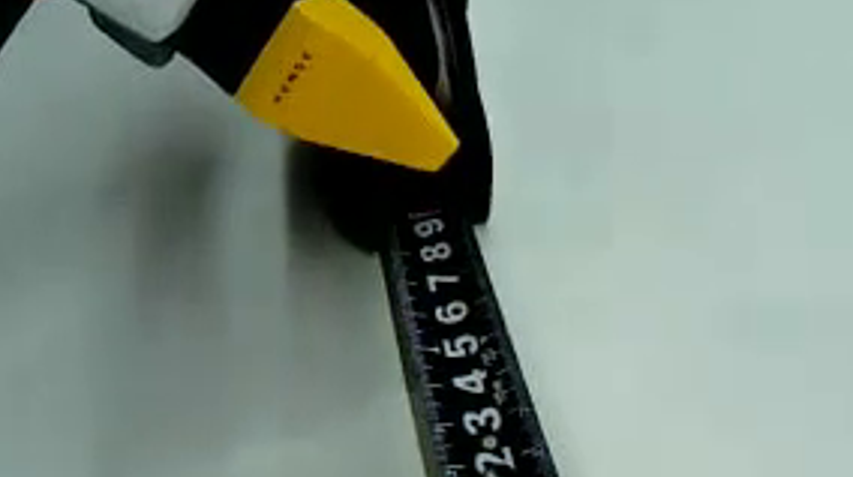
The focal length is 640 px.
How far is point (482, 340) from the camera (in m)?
0.136
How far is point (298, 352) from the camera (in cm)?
16.1
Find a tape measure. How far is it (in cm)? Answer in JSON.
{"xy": [494, 475], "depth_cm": 11.4}
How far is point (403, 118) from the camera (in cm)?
13.8
